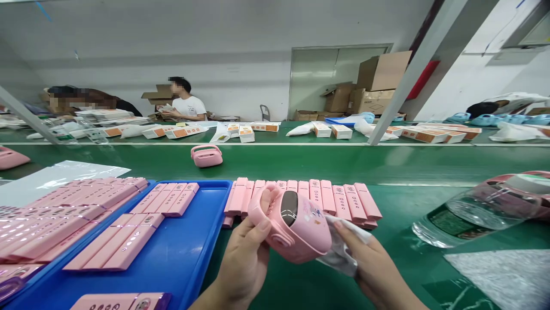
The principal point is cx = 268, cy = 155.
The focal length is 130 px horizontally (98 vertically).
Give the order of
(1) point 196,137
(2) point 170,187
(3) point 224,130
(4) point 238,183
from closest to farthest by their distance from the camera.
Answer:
1. (4) point 238,183
2. (2) point 170,187
3. (3) point 224,130
4. (1) point 196,137

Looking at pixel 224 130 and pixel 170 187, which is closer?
pixel 170 187

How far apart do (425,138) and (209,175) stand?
1329 mm

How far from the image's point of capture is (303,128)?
0.951 m

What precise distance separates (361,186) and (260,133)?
2.736ft

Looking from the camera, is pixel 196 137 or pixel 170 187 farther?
pixel 196 137

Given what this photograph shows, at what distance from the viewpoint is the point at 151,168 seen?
1332 mm

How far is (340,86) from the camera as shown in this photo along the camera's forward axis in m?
2.516

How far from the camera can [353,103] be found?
264.7 cm

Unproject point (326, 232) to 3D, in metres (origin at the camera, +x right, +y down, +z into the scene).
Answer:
(0.073, 0.128, 0.169)

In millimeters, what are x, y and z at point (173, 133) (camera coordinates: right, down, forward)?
(-644, -197, 917)

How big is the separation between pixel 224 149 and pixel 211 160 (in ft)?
0.963

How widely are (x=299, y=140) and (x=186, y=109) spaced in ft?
5.349

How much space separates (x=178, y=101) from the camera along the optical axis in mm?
1673

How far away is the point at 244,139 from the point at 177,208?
23.20 inches

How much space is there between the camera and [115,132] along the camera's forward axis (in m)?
1.020

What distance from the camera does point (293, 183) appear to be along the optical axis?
0.392 m

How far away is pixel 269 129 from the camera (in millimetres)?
1064

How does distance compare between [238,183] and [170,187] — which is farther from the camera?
[170,187]

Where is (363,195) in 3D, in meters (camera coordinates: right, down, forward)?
(0.249, 0.138, 0.351)

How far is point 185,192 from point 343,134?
93.3 centimetres

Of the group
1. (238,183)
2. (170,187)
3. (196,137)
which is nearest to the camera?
(238,183)

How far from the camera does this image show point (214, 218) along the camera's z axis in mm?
309
